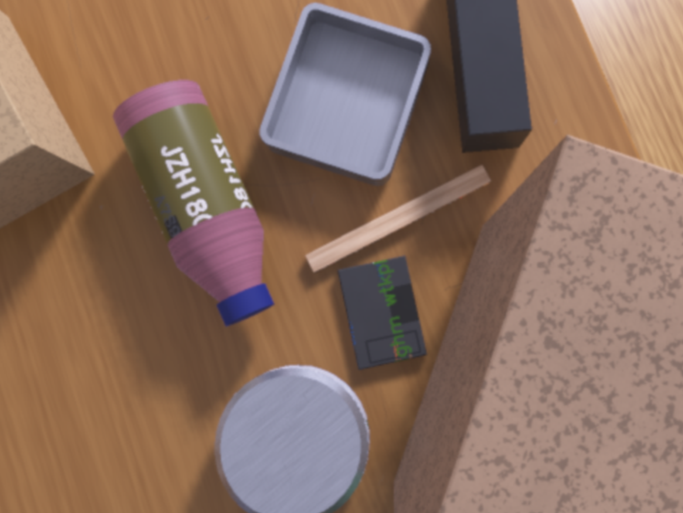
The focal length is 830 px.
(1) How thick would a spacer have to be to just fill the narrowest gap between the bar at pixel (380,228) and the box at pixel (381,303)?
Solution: 0.005 m.
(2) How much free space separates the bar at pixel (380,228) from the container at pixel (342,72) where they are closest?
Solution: 0.018 m.
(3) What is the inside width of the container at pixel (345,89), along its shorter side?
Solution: 0.073 m.
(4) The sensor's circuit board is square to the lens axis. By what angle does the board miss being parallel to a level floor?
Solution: 6 deg.
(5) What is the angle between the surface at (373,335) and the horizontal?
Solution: 0 deg.
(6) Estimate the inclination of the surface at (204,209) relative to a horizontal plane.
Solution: 10 deg.
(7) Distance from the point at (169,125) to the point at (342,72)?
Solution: 0.114 m.
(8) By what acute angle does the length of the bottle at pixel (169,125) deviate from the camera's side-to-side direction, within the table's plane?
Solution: 65 deg.
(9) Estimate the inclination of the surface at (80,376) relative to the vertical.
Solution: 90 deg.
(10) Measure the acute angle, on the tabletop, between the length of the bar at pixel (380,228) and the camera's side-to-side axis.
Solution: 27 deg.
